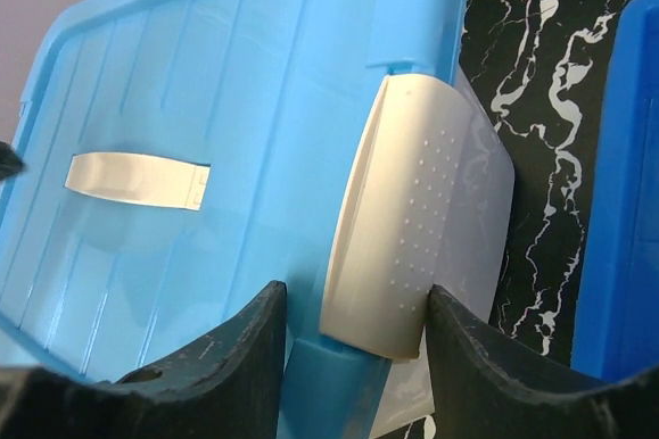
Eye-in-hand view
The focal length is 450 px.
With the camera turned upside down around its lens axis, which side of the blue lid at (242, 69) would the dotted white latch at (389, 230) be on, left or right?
left
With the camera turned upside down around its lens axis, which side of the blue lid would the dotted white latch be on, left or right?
left
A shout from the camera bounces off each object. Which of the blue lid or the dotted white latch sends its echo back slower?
the blue lid
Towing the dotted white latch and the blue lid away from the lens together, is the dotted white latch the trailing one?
yes
